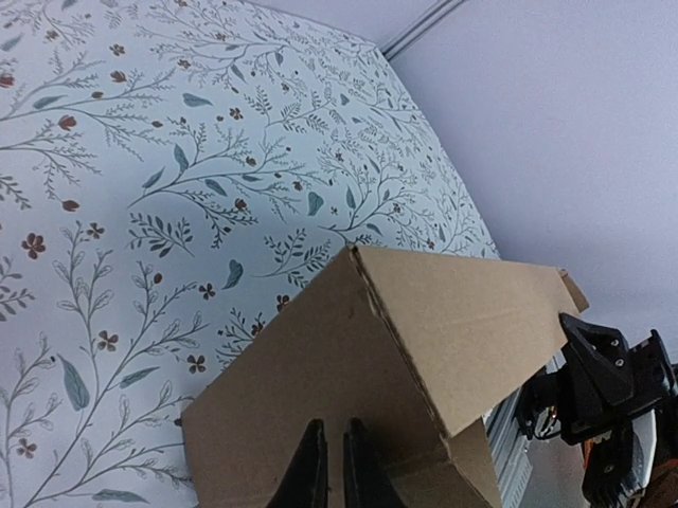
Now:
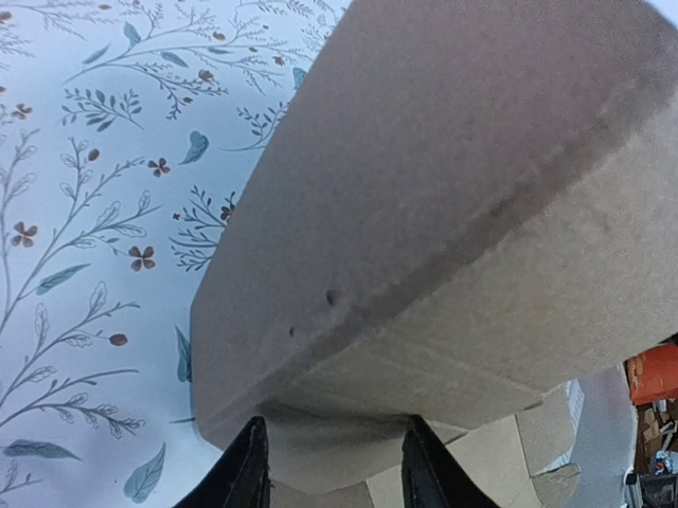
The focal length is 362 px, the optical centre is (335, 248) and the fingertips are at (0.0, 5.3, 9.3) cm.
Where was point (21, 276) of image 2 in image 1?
[107, 373]
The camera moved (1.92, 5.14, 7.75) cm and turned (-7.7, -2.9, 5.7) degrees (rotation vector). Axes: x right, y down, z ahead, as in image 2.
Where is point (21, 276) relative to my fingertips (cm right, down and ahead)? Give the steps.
Same point in image 1: (107, 373)
Lens distortion: too large to triangulate
Estimated depth ≈ 12.0 cm
Right of the camera ≈ -14.2 cm
Down from the camera ≈ 1.3 cm
Offset = (right, down, depth) - fingertips = (-14.2, 1.3, 12.0) - (0.0, 5.3, 9.3) = (-14.2, -4.0, 2.7) cm
Would the fingertips close on that exact spot? no
